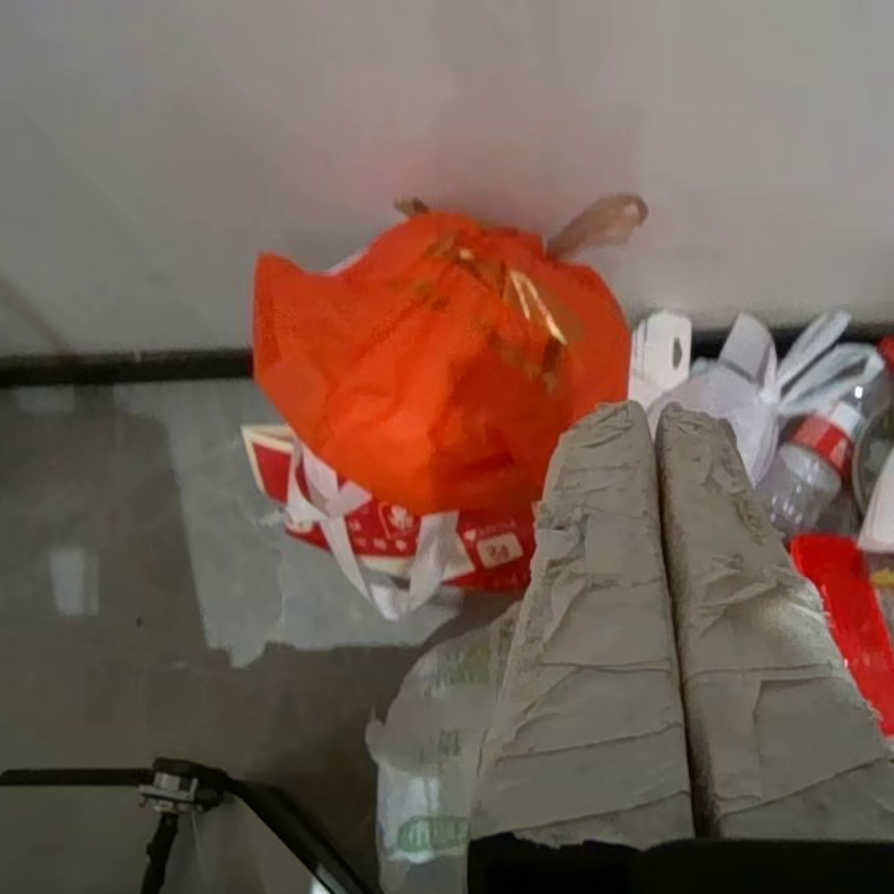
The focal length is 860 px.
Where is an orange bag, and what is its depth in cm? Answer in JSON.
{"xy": [440, 351], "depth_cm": 52.1}
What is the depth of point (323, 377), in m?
0.51
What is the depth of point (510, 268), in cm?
54.2
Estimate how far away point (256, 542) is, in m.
0.79
